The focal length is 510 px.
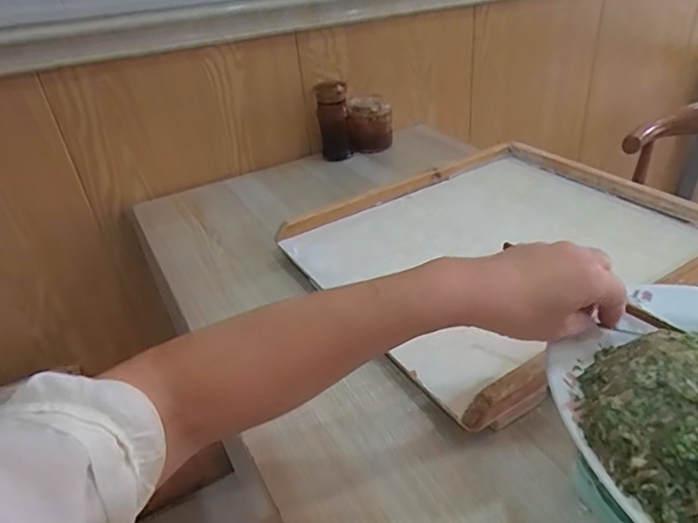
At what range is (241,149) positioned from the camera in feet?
3.311

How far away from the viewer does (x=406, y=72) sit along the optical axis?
99.8 cm

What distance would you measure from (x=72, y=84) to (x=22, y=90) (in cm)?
5.9

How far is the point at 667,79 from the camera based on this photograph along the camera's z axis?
1406mm

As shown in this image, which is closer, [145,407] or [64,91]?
[145,407]

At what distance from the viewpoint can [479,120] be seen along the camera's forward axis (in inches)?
46.97

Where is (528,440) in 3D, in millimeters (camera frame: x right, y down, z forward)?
(150, 150, 421)

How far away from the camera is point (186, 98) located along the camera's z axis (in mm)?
861

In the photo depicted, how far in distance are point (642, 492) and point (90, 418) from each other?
27.9 centimetres

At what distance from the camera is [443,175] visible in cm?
77.8

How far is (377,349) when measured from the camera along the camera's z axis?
0.335 metres

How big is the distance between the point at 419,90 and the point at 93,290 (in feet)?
2.378

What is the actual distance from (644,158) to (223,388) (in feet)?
3.562

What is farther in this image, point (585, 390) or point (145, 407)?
point (585, 390)

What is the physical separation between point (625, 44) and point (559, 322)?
126.6cm

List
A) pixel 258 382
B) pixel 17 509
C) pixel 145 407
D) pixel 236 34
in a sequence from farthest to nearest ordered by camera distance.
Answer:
pixel 236 34 > pixel 258 382 > pixel 145 407 > pixel 17 509

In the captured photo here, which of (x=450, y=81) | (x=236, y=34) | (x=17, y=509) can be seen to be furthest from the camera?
(x=450, y=81)

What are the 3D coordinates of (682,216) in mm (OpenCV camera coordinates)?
(424, -57, 627)

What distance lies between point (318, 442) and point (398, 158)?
0.590 metres

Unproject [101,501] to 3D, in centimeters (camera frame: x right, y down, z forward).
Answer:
(-11.9, 11.6, 25.7)

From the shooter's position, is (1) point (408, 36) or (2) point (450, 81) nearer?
(1) point (408, 36)

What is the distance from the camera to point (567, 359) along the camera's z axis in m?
0.351

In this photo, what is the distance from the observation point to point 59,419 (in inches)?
10.09
